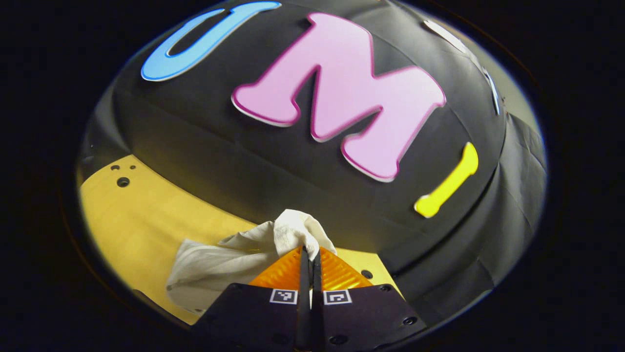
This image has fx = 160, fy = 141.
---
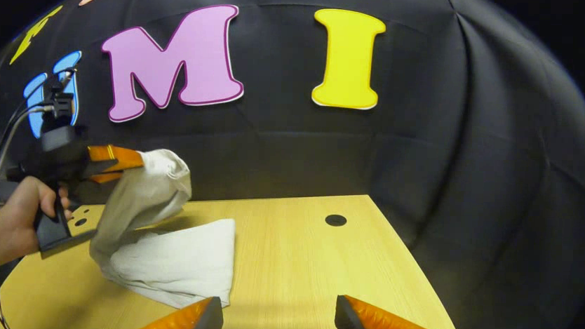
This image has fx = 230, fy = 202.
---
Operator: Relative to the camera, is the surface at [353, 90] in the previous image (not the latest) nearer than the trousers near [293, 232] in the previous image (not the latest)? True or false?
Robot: False
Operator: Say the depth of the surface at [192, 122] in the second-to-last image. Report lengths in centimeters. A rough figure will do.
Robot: Roughly 22 centimetres.
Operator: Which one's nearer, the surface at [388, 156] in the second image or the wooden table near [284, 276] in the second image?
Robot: That's the wooden table near [284, 276] in the second image.
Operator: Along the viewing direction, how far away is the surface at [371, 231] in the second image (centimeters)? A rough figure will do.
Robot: The depth is 48 centimetres.
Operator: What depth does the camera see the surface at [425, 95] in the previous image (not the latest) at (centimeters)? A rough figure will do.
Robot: Estimated at 21 centimetres.
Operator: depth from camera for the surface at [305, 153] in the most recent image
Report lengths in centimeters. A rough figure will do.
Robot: That's 57 centimetres.
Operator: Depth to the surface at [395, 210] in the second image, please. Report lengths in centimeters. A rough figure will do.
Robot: Somewhere near 65 centimetres.
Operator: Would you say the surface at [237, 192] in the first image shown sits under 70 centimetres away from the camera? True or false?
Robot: True
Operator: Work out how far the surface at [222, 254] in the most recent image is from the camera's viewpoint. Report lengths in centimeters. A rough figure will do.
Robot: I'd estimate 36 centimetres.
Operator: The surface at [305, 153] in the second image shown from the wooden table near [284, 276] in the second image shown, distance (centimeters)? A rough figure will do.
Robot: Roughly 34 centimetres in a straight line.
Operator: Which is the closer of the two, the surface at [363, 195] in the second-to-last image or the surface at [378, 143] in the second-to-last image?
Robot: The surface at [378, 143] in the second-to-last image sits closer.
